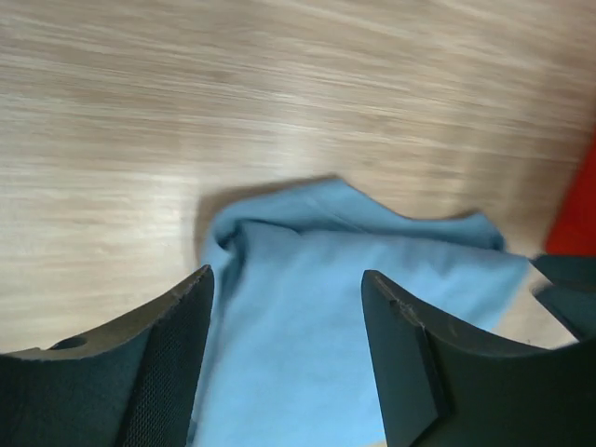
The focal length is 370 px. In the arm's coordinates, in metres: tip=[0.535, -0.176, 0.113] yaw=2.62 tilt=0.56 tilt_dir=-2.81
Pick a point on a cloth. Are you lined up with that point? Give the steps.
Cloth: pixel (286, 381)
Where the gripper would land: (236, 195)
Gap right in the picture ≈ 0.019 m
Gap up in the picture ≈ -0.133 m
Picture right, in the arm's axes = (cos(yaw), sin(yaw)) = (cos(2.62), sin(2.62)) = (-0.867, 0.498)
Picture up, in the arm's axes = (-sin(yaw), cos(yaw)) = (-0.498, -0.867)
Move = gap right · picture right + gap up · picture up = 0.019 · (-0.867, 0.498) + (-0.133) · (-0.498, -0.867) = (0.050, 0.125) m
Goal = tip + move = (0.535, -0.176) + (0.050, 0.125) = (0.585, -0.051) m
Length of the move = √(0.050² + 0.125²) = 0.135 m
Lined up (within 0.02 m)? 0.135 ≥ 0.02, so no
